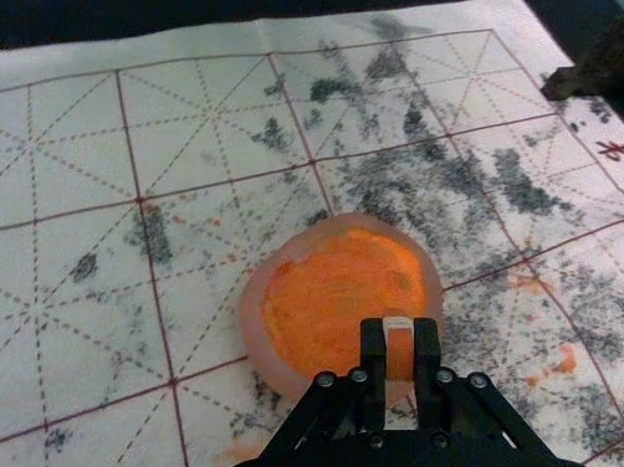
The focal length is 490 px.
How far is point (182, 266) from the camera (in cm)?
24.6
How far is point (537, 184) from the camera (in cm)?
32.5
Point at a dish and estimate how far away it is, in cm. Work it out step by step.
Pixel: (343, 294)
Endpoints: (243, 342), (427, 255)
Size in the image = √((427 - 243)² + (342 - 255)²) = 204 px
Actual size ≈ 10.1 cm
Depth = focal length × actual size / size in the image = 490 × 10.1 / 204 = 24.3 cm
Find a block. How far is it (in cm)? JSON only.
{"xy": [399, 355], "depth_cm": 14.8}
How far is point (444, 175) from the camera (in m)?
0.32
